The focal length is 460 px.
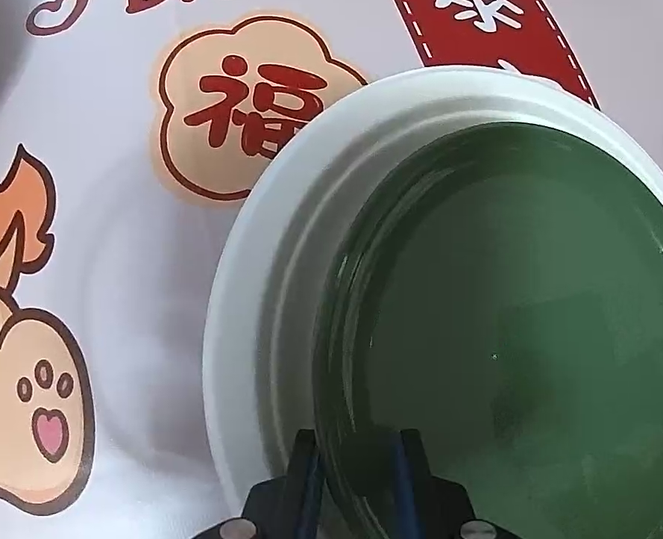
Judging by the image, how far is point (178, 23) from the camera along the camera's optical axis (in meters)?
0.162

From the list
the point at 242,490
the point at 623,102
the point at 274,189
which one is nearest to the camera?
the point at 242,490

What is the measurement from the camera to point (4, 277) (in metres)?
0.127

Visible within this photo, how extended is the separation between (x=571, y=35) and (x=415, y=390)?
217 millimetres

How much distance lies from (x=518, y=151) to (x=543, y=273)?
1.69 inches

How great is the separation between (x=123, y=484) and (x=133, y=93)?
0.443 feet

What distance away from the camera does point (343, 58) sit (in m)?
0.171

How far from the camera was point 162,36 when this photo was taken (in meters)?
0.159

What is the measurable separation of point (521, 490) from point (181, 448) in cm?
10.8

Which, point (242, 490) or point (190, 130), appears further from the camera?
point (190, 130)

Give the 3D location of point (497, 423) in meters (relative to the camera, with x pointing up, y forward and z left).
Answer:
(-0.047, 0.129, -0.051)

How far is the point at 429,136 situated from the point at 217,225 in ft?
0.250

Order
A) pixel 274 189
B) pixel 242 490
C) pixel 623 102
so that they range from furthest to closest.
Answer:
pixel 623 102 → pixel 274 189 → pixel 242 490

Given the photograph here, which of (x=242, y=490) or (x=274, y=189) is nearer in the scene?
(x=242, y=490)

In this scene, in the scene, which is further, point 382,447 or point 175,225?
point 175,225

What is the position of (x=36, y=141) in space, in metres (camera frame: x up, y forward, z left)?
(0.051, 0.140, 0.108)

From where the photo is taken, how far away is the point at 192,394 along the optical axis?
132mm

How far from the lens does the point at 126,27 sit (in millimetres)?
157

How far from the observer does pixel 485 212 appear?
0.143 metres

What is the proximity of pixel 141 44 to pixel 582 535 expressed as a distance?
0.805 feet

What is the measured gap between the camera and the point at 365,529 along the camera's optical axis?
0.365ft

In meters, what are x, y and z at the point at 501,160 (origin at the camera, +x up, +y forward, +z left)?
(0.038, 0.145, -0.057)

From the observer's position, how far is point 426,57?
0.180 meters
